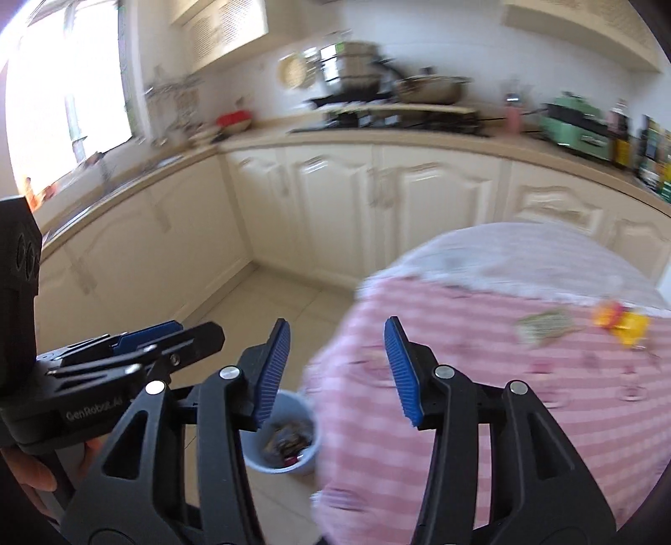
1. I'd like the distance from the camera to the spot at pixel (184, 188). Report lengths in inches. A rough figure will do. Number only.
40
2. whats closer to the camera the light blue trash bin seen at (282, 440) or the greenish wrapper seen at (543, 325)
greenish wrapper
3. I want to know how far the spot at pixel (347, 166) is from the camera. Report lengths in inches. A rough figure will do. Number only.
34
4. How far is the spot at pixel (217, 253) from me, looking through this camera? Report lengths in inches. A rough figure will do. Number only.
50
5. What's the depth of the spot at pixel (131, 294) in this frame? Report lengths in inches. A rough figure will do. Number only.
34
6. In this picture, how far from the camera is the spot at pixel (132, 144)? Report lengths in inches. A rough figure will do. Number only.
43
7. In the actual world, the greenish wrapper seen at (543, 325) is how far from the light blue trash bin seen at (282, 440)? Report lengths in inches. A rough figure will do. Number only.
30
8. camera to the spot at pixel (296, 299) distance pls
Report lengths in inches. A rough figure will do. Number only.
52
